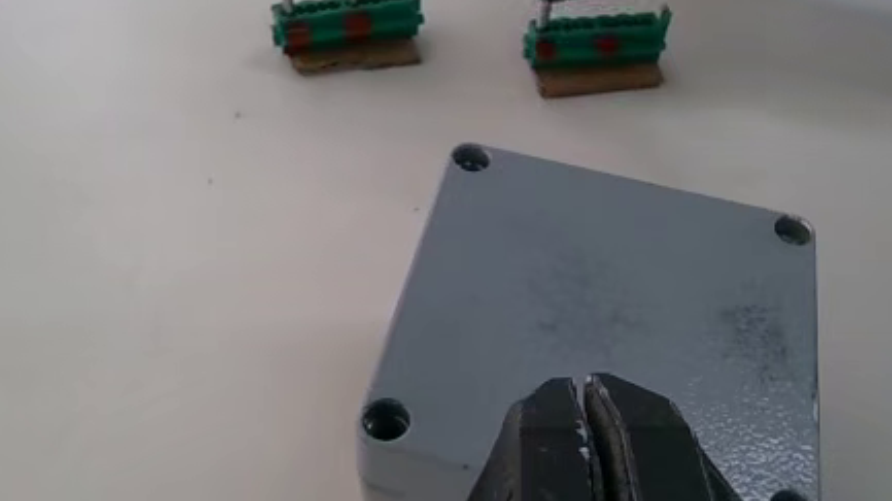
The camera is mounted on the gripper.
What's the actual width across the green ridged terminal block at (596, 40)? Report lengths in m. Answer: roughly 0.015 meters
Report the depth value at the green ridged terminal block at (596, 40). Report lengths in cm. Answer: Close to 24.2 centimeters.
